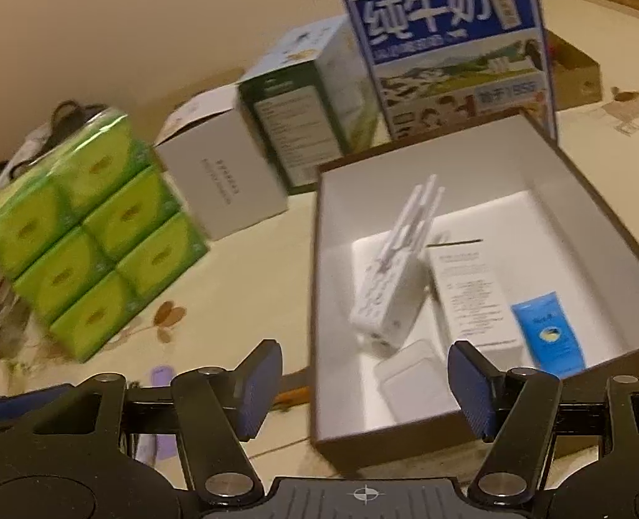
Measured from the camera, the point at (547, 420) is 72 mm away.
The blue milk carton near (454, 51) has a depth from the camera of 491 mm.
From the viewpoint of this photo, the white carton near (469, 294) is 400 mm away.
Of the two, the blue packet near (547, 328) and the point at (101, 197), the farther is the point at (101, 197).
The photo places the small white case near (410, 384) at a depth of 399 mm.
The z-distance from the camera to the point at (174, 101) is 1275 mm.
